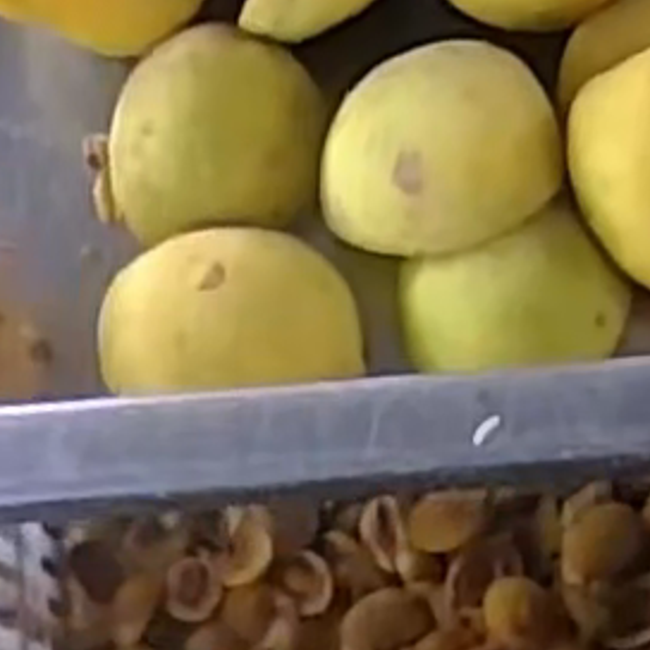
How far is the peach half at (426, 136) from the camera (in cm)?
36.7
